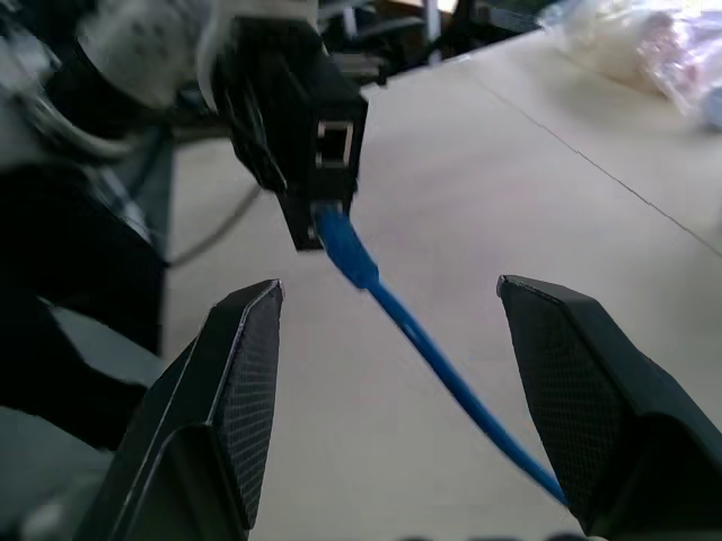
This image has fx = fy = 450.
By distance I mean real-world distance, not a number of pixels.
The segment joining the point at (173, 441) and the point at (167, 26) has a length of 22.8 cm.
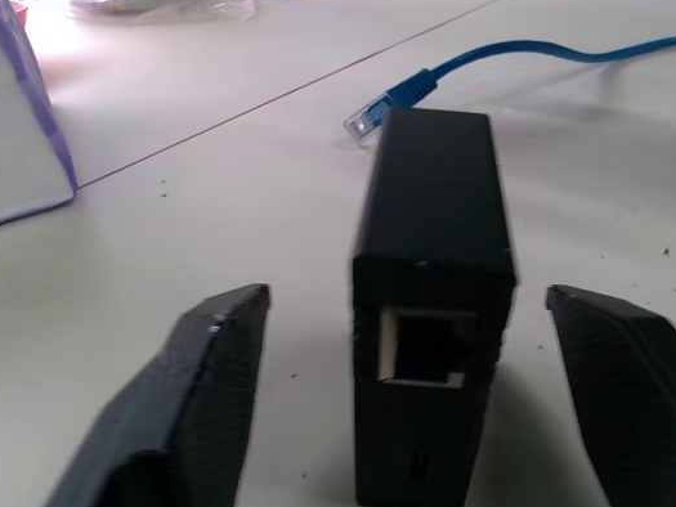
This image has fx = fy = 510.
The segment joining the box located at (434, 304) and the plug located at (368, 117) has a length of 14.6 cm.
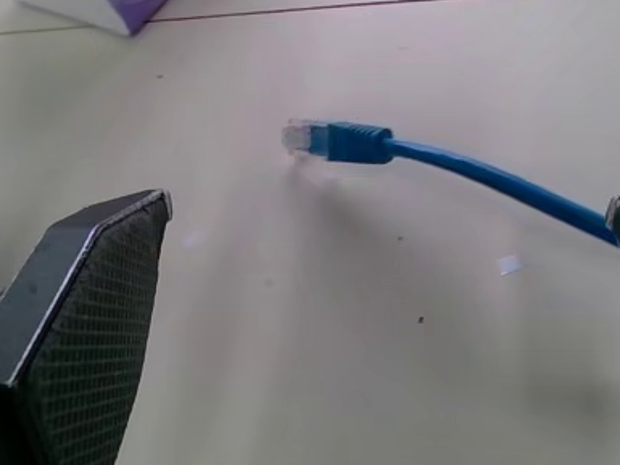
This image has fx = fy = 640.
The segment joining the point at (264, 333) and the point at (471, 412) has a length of 5.6 cm.
